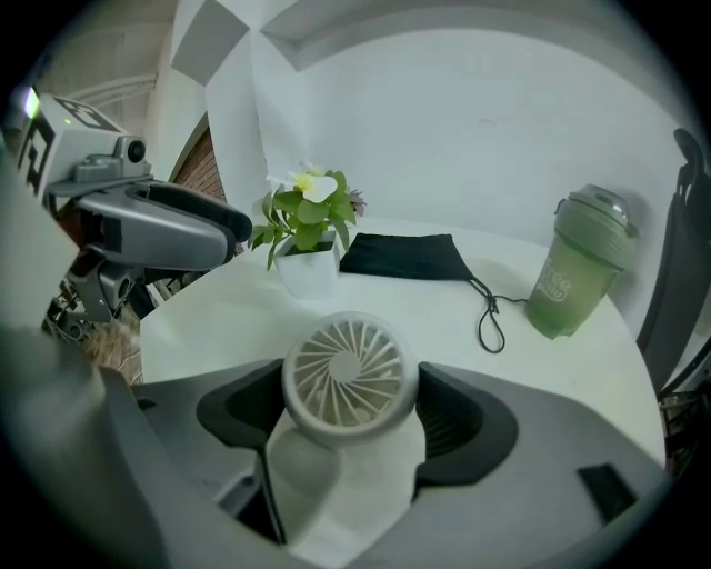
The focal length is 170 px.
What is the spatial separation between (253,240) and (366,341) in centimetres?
14.5

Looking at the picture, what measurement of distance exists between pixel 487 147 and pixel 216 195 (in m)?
1.707

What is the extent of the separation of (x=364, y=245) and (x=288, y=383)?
282 mm

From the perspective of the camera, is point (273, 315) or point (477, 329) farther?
point (273, 315)

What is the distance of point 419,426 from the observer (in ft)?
0.303

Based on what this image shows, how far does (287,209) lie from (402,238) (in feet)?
0.827

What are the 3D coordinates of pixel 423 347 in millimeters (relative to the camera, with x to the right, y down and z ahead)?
(64, 61, 144)

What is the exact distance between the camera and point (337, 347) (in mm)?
75

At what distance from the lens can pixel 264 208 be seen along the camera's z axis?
13.8 cm

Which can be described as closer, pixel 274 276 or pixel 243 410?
pixel 243 410

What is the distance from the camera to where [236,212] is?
4.43 inches

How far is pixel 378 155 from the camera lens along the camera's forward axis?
1.446 feet

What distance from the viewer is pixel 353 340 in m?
0.076

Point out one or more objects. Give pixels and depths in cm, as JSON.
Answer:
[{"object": "small white fan", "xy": [349, 378], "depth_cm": 6.6}]

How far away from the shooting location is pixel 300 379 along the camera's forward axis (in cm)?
6.6

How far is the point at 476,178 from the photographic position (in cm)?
35.2

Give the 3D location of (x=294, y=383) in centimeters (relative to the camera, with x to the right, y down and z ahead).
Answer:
(-2.6, 4.5, 6.4)
